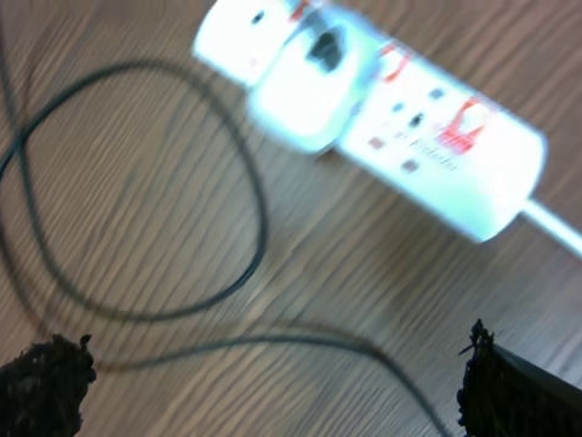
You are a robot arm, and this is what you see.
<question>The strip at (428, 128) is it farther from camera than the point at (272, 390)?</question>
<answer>no</answer>
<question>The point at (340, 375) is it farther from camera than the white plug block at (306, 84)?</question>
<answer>yes</answer>
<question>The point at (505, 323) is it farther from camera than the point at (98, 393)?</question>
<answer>no</answer>
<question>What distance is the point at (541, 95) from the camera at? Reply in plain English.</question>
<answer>0.233 m, roughly.</answer>
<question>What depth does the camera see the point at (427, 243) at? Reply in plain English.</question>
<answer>I'd estimate 0.245 m.</answer>
